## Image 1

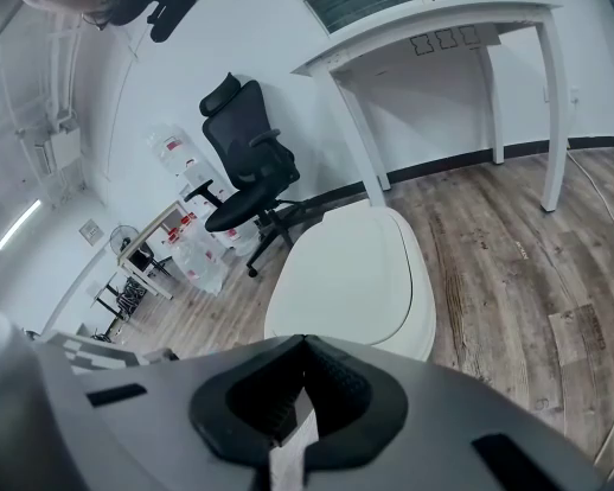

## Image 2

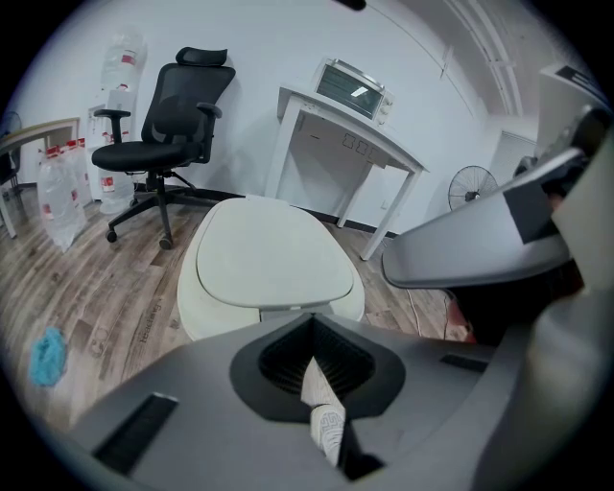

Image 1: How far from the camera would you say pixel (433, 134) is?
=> 808 millimeters
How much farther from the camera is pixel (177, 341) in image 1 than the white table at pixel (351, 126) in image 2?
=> 564 millimeters
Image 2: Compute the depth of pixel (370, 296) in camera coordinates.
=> 757 millimeters
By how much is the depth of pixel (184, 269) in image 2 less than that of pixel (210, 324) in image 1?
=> 910 millimeters
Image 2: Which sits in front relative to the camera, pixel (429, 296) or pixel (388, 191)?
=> pixel (429, 296)
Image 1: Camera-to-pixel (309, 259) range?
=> 295 millimeters
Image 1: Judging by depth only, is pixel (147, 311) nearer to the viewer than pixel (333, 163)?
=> no
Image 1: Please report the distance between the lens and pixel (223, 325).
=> 944 millimeters
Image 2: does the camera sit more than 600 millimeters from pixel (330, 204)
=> yes
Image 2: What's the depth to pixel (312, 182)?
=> 1167 millimeters
